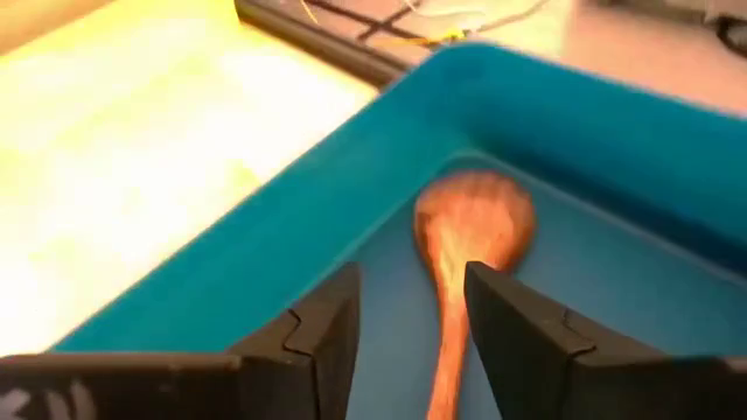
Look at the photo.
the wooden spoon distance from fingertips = 9 cm.
